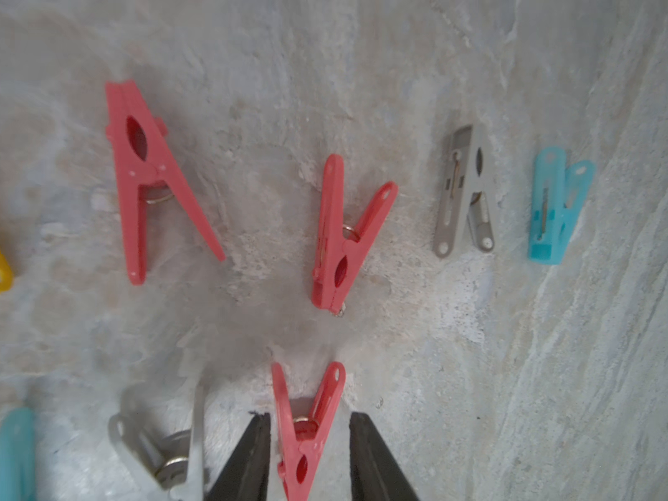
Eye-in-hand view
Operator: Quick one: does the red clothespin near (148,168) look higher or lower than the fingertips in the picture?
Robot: higher
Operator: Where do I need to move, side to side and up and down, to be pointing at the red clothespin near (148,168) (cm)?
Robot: left by 4.9 cm; up by 7.5 cm
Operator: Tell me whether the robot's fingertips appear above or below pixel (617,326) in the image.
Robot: below
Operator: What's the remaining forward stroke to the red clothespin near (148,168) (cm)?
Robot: about 2.5 cm
